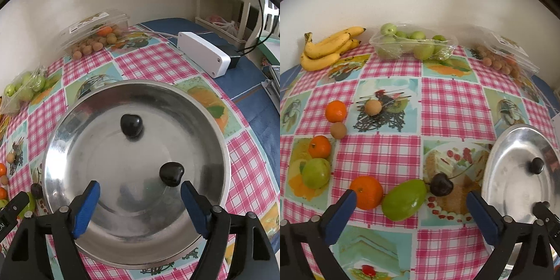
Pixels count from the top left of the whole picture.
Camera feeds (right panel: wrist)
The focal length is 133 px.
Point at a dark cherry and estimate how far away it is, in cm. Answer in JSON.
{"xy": [442, 184], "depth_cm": 14.4}
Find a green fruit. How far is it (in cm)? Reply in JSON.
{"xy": [405, 200], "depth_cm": 12.8}
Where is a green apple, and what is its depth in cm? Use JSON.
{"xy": [316, 173], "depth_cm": 13.7}
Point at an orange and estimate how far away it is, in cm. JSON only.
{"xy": [367, 195], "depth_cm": 12.8}
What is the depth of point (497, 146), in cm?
14.4
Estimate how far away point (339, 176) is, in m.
0.167
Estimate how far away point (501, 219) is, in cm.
6.3
